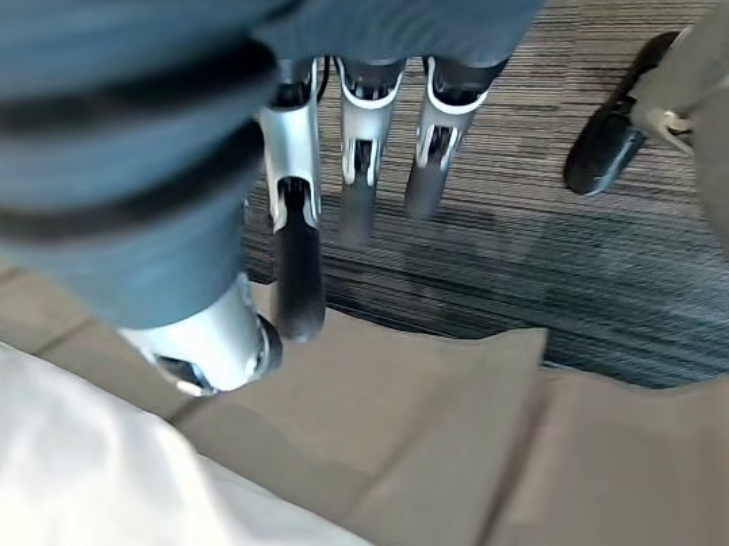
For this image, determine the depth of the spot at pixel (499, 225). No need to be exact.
Roughly 69 centimeters.
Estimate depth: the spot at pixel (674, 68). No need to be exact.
Roughly 29 centimeters.
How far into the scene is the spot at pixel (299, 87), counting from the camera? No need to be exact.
Roughly 12 centimeters.
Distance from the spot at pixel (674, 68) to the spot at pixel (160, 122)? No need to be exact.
Roughly 36 centimeters.
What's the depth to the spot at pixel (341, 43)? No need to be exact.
Roughly 7 centimeters.
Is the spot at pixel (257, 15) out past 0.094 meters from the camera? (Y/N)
N.
